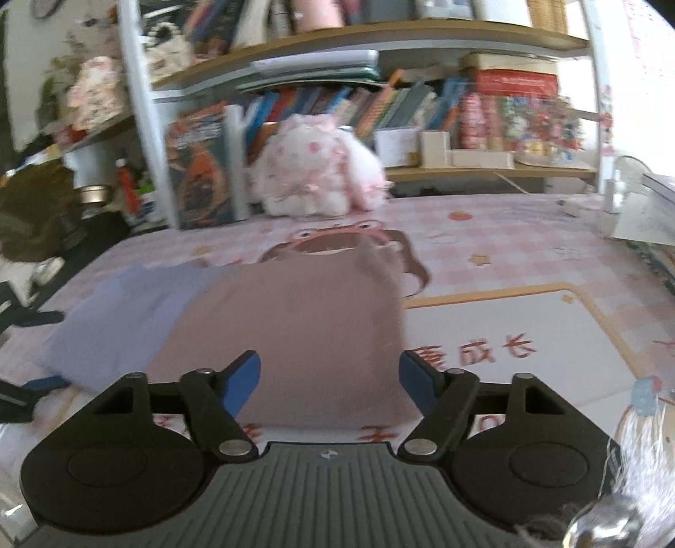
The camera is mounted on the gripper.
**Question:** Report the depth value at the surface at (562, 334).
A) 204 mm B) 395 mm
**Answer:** A) 204 mm

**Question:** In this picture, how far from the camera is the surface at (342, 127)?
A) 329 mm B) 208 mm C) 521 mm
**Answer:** C) 521 mm

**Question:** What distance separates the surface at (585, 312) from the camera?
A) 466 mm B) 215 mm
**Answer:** B) 215 mm

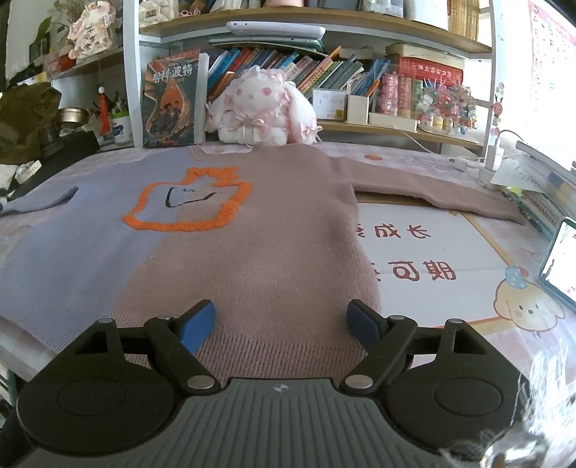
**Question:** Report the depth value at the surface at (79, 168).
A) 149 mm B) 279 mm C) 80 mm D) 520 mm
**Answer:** D) 520 mm

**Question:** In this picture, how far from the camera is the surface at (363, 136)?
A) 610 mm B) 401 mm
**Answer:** A) 610 mm

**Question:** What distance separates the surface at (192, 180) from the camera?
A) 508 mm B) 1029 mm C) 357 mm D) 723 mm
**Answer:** C) 357 mm

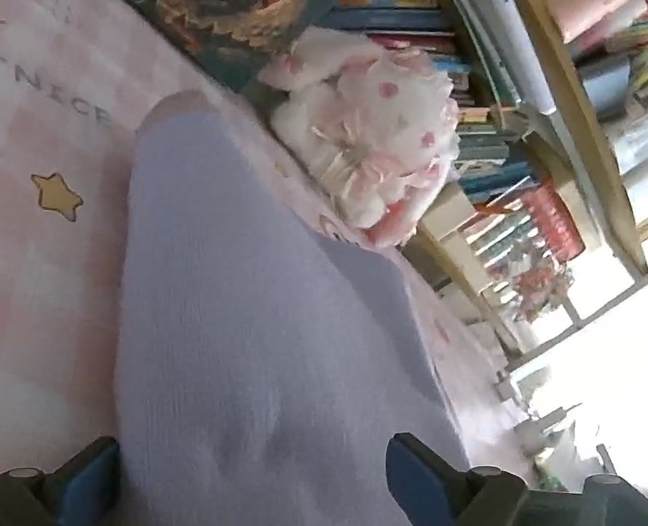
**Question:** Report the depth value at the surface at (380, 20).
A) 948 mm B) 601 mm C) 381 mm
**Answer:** B) 601 mm

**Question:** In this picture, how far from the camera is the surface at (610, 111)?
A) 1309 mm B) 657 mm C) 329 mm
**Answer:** B) 657 mm

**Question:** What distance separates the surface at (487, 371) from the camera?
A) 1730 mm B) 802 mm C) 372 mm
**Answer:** B) 802 mm

